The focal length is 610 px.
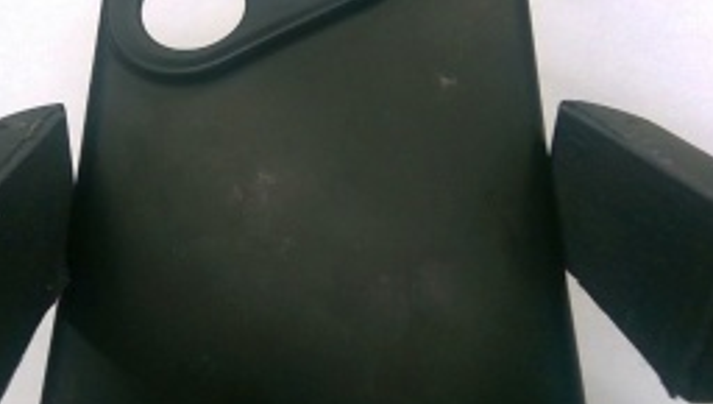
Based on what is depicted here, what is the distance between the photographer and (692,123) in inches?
7.19

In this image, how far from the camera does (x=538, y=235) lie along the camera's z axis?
9.6cm

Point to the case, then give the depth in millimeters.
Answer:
(304, 193), 91 millimeters

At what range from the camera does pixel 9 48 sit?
21.6 centimetres

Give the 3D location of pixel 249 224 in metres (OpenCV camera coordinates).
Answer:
(-0.016, 0.003, 0.089)

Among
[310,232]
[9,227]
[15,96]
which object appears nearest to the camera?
[9,227]

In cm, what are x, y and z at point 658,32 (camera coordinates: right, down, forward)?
(9.0, -5.2, 19.4)

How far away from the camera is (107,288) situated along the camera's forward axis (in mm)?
84

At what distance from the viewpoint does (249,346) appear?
85mm

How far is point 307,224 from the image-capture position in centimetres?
9.0

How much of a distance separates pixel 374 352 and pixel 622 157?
0.139ft

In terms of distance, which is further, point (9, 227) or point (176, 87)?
point (176, 87)

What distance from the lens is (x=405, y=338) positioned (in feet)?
0.289

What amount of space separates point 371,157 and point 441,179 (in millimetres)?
11

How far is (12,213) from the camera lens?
0.070 m

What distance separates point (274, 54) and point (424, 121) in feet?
0.086

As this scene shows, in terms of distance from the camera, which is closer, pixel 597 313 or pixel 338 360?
pixel 338 360
